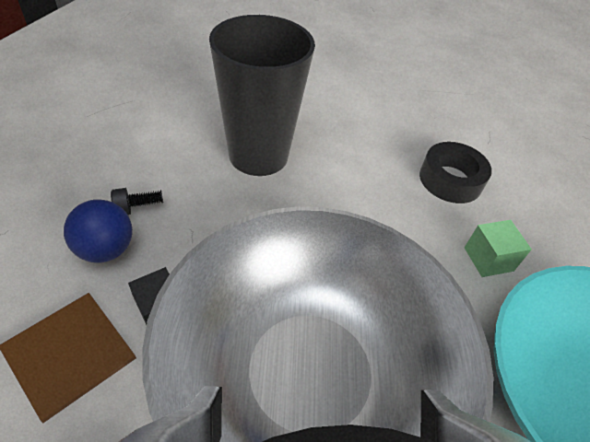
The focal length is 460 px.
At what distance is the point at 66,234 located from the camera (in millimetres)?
275

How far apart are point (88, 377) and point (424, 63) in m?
0.428

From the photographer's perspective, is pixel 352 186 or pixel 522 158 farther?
pixel 522 158

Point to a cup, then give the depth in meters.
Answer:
(260, 90), 0.292 meters

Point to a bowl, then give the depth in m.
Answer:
(313,328), 0.277 m

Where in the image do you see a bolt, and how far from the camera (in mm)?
[134, 200], 319 mm

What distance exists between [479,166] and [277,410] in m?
0.241

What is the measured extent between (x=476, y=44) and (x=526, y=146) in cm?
17.6

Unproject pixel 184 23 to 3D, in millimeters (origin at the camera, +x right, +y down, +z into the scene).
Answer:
(-120, -215, 502)

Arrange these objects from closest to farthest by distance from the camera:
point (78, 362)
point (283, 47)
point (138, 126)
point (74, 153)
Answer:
point (78, 362), point (283, 47), point (74, 153), point (138, 126)

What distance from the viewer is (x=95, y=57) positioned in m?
0.446

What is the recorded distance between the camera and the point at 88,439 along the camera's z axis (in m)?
0.232

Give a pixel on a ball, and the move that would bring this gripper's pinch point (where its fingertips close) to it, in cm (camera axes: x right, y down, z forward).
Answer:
(98, 230), offset (-12.5, -6.2, 11.0)

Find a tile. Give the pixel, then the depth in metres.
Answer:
[65, 355], 0.254 metres

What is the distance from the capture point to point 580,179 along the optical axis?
0.393 m

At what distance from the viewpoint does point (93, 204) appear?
0.913ft

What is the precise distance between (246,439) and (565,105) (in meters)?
0.438

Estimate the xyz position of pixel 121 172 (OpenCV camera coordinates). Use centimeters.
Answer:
(-13.2, -3.7, 35.1)

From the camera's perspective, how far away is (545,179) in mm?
389

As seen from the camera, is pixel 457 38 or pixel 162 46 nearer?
pixel 162 46

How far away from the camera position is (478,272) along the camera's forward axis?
1.049ft

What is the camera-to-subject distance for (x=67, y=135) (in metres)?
0.372

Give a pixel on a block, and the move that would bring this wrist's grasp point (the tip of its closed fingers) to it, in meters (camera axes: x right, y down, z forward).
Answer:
[147, 290], offset (-0.096, -0.026, 0.110)
